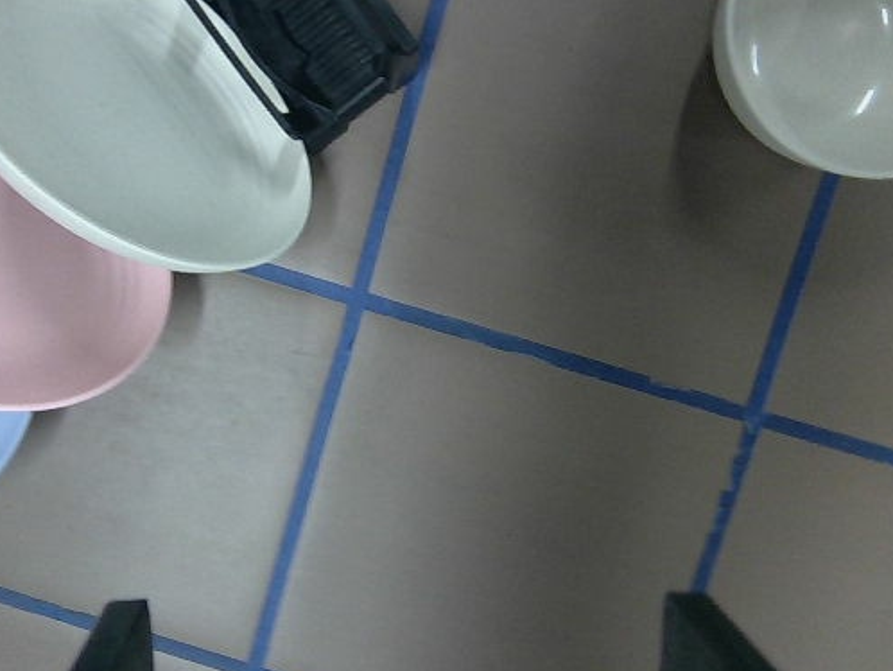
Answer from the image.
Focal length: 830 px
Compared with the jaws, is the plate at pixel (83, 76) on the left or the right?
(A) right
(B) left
B
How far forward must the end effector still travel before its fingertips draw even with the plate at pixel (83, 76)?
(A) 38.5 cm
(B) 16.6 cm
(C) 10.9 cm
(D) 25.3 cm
D
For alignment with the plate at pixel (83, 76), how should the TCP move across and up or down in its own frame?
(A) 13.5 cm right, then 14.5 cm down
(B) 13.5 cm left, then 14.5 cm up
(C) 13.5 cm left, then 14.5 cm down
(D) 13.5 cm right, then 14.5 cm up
B
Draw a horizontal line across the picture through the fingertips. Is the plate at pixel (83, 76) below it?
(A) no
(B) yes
A
